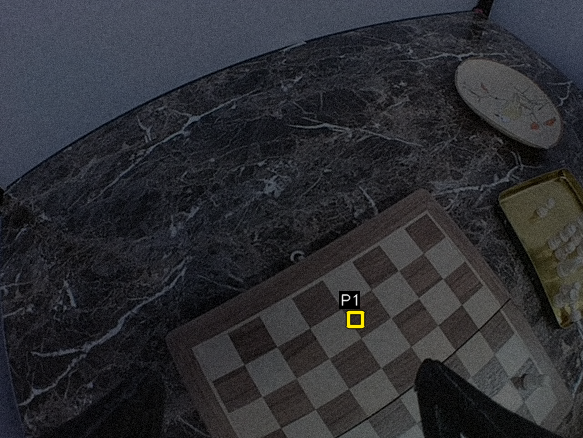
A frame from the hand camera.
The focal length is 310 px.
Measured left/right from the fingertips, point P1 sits 5.6 centimetres right.
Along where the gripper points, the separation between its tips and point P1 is 12.7 centimetres.
